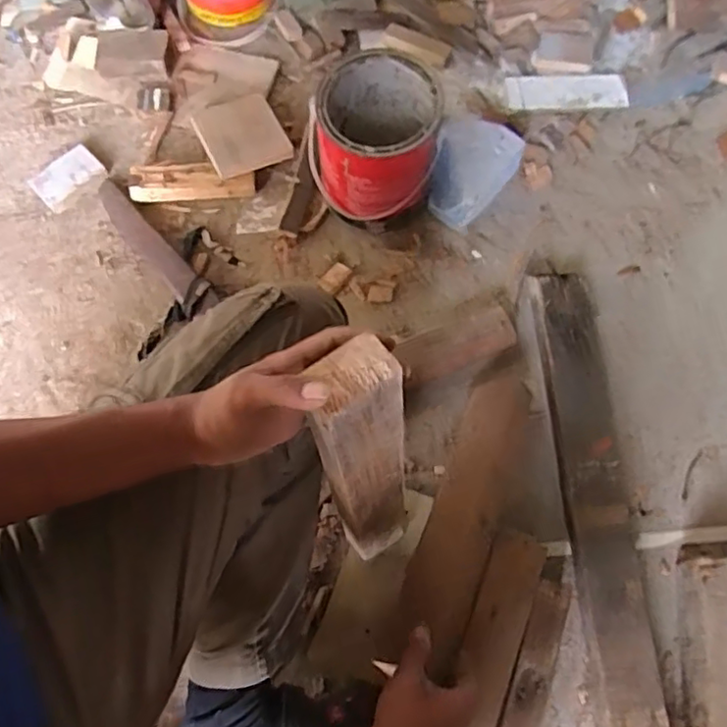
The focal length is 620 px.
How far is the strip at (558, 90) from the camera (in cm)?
92.8
